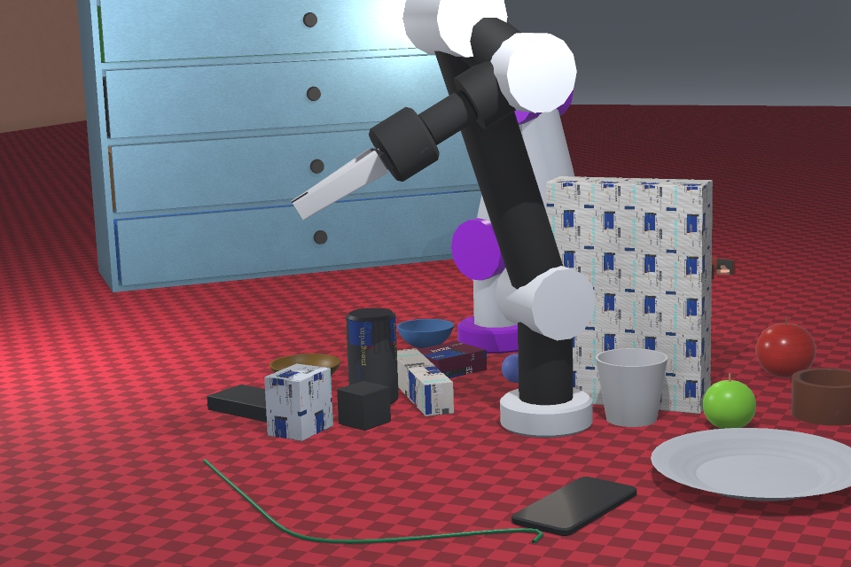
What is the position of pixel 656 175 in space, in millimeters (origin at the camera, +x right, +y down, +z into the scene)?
(655, -306, 4008)

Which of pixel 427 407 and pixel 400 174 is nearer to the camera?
pixel 400 174

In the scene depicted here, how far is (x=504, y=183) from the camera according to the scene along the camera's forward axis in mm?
1657

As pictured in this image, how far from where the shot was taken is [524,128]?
2.042 m

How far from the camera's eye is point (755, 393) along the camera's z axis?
1.875 m

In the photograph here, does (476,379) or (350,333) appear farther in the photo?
(476,379)

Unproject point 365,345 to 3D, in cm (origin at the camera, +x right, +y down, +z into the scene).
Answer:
(-7.8, 8.2, 184.9)

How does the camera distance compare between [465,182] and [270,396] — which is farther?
[465,182]

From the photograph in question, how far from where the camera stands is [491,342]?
2.117 meters

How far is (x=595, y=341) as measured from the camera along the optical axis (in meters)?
1.832

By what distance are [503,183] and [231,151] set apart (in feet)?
3.670

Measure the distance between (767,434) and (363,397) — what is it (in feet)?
1.610

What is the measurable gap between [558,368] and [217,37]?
1.190 metres

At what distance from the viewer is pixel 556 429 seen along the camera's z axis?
1715mm

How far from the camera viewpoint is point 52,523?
1.492m

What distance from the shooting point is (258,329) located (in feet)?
7.633

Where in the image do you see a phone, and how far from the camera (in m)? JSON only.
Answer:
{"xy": [573, 506], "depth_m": 1.469}

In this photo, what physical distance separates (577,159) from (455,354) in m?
2.510
